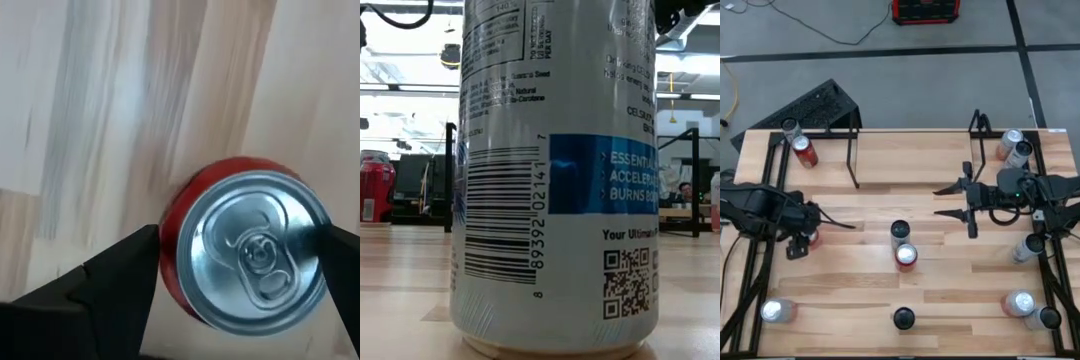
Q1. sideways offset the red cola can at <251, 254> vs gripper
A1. 0.004 metres to the right

